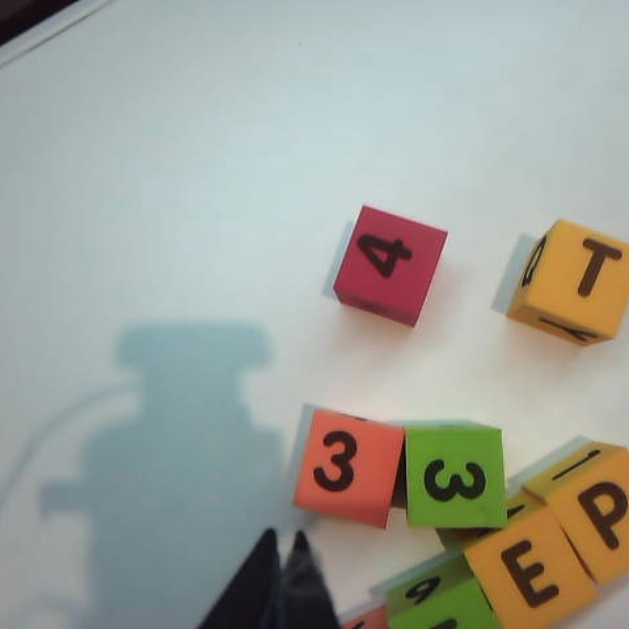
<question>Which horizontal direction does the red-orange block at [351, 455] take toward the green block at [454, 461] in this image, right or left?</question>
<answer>Right.</answer>
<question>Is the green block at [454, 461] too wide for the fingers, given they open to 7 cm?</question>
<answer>No.</answer>
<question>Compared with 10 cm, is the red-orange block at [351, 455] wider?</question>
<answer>No.</answer>
